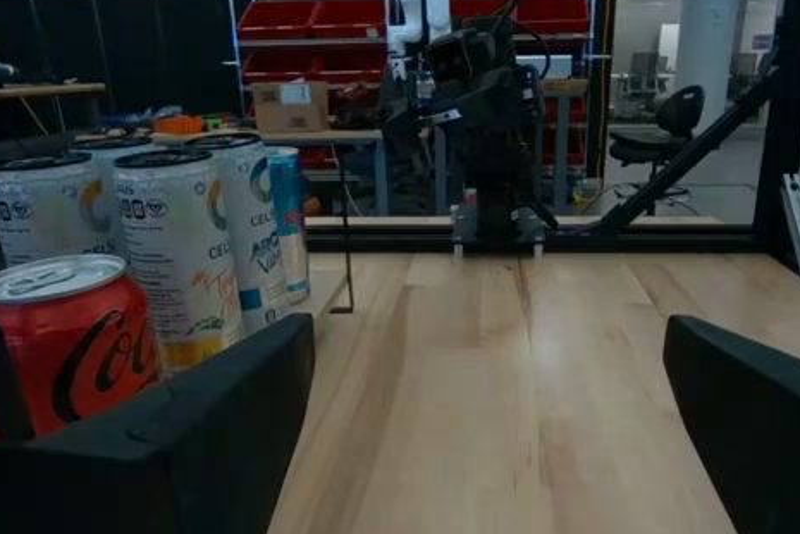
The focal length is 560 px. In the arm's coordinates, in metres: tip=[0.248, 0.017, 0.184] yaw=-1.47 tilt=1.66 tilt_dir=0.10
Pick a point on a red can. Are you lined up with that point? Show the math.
Red can: at (64, 302)
Where the gripper would land if lowered vertically: below the image
Gap right in the image ≈ -0.162 m
Gap up in the image ≈ 0.100 m
Image right, in the arm's axes = (cos(yaw), sin(yaw)) = (cos(-1.47), sin(-1.47)) = (0.101, -0.995)
Image up, in the arm's axes = (-sin(yaw), cos(yaw)) = (0.995, 0.101)
Move = gap right × image right + gap up × image up = -0.162 × (0.101, -0.995) + 0.100 × (0.995, 0.101) = (0.083, 0.171) m
Goal = tip + move = (0.248, 0.017) + (0.083, 0.171) = (0.331, 0.188) m
Length of the move = √(0.083² + 0.171²) = 0.190 m
Lined up (within 0.02 m)? 0.190 ≥ 0.02, so no
